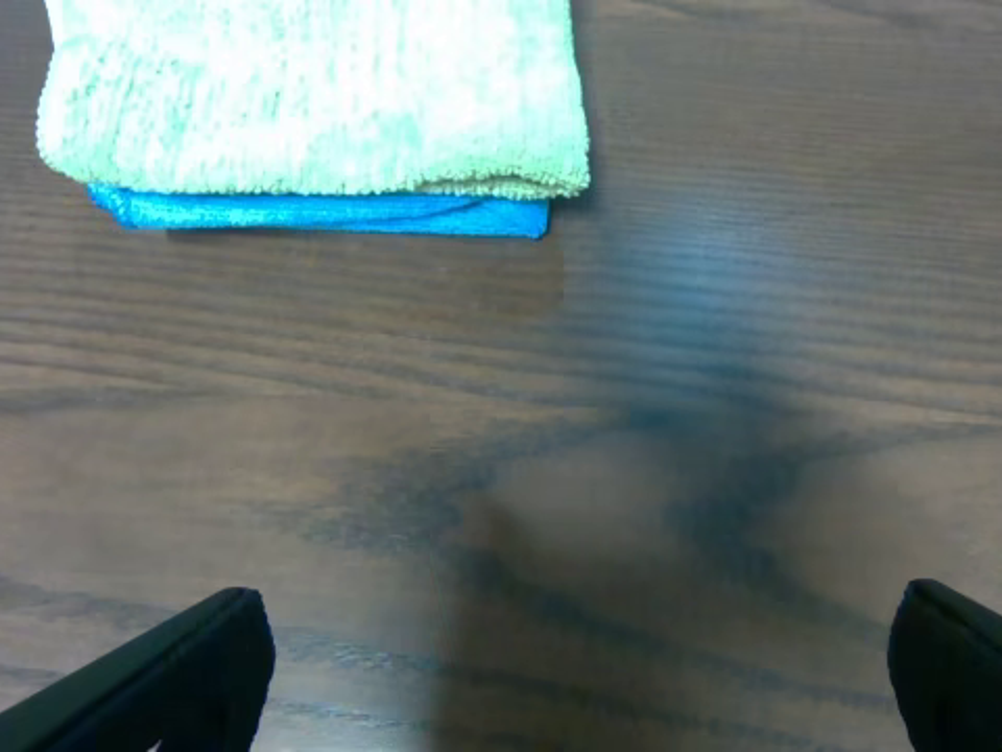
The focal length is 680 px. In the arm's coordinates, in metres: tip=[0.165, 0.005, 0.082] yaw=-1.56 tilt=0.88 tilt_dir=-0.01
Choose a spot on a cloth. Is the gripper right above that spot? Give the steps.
Cloth: at (305, 97)
Spot straight below the gripper: (554, 650)
Offset right in the picture ≈ -0.079 m
Offset up in the picture ≈ 0.154 m
Picture right, in the arm's axes = (cos(yaw), sin(yaw)) = (cos(-1.56), sin(-1.56)) = (0.011, -1.000)
Picture up, in the arm's axes = (-sin(yaw), cos(yaw)) = (1.000, 0.011)
Move = offset right × picture right + offset up × picture up = -0.079 × (0.011, -1.000) + 0.154 × (1.000, 0.011) = (0.153, 0.081) m
Target = tip + move = (0.165, 0.005) + (0.153, 0.081) = (0.318, 0.086) m
Length of the move = √(0.153² + 0.081²) = 0.173 m
Lined up (within 0.02 m)? 0.173 ≥ 0.02, so no
